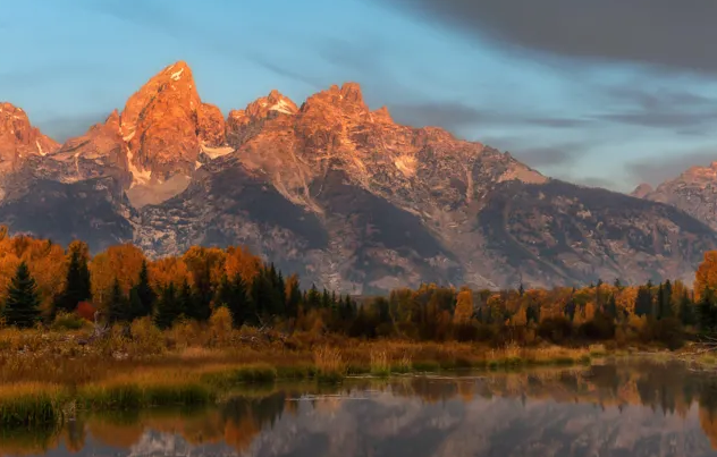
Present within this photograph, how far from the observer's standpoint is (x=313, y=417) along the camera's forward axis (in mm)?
33928

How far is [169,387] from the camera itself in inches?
1439

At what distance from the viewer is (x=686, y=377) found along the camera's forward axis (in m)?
64.1

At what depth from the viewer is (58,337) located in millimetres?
57082

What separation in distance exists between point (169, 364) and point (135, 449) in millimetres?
21078

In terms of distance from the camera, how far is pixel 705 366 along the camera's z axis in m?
77.7

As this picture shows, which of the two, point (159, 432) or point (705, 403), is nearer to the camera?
point (159, 432)

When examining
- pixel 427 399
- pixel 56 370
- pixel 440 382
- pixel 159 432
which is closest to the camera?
pixel 159 432

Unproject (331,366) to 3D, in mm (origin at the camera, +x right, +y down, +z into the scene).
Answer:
(-1637, 7864, 56178)

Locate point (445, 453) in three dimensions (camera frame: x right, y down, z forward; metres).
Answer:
(2.11, 5.70, 25.64)

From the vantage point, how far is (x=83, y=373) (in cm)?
3527

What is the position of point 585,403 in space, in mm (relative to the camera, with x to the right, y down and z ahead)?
(9228, 7231, 42736)

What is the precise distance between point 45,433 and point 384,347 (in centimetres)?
4759

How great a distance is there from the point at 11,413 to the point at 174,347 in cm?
3092

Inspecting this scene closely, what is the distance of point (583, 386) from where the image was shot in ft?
178

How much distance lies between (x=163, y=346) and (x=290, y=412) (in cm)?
2272

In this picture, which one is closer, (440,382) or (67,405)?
(67,405)

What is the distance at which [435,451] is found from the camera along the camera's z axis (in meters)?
25.8

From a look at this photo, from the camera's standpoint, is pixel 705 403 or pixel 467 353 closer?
pixel 705 403

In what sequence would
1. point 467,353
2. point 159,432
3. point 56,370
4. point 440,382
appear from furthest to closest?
point 467,353 → point 440,382 → point 56,370 → point 159,432

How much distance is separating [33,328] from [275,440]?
5329 cm

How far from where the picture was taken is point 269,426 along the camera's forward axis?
1209 inches

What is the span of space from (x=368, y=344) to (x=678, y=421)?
141 ft
